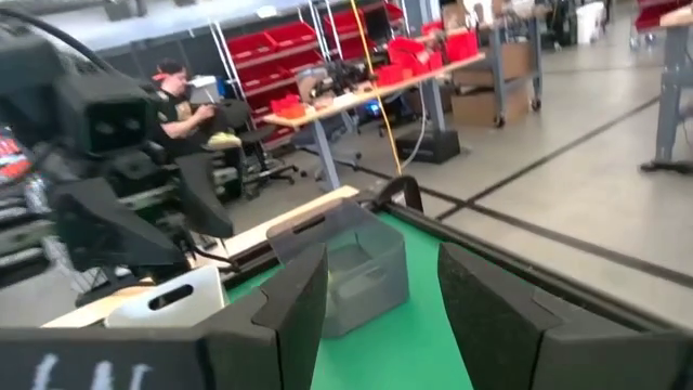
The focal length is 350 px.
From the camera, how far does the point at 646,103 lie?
2.683 m

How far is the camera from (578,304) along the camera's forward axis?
1.117ft

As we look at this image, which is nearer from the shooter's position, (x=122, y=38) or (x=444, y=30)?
(x=444, y=30)

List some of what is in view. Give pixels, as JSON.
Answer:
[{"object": "seated person", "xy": [178, 103]}]

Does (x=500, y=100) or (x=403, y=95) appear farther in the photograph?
(x=403, y=95)

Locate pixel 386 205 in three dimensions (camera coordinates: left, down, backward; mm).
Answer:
(-68, 16, -617)

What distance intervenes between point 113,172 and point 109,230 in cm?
5.4

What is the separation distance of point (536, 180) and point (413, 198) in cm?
178.4

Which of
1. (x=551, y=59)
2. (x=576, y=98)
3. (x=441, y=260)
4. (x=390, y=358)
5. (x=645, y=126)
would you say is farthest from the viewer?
(x=551, y=59)

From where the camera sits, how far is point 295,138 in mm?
3336

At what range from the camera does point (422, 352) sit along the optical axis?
344mm

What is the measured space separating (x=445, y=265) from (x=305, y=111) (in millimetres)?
2216

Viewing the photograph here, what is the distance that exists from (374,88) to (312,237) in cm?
192.8

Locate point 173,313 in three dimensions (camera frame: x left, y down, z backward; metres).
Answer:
(0.221, 0.149, -0.440)

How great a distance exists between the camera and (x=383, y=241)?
44.6cm

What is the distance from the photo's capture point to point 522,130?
9.269ft

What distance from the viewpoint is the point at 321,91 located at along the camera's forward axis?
7.413ft

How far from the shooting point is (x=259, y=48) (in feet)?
10.659
